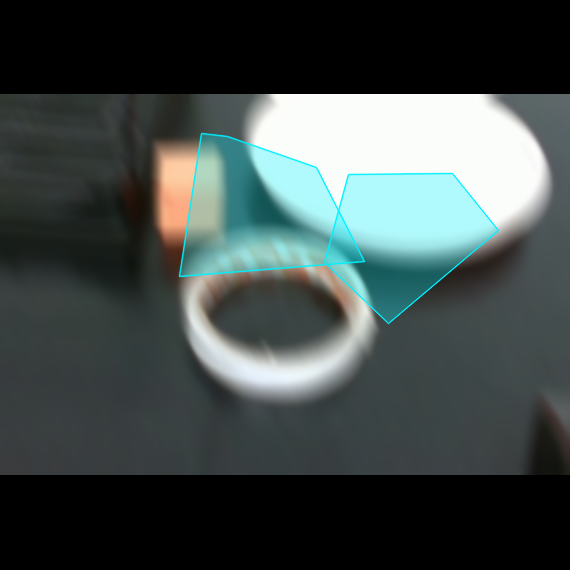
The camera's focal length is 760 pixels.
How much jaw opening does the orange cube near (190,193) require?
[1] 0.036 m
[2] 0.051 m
[1] 0.036 m
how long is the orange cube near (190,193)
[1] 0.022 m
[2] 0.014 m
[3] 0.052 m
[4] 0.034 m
[3] 0.052 m
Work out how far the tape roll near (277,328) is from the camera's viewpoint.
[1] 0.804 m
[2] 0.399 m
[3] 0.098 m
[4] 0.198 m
[2] 0.399 m
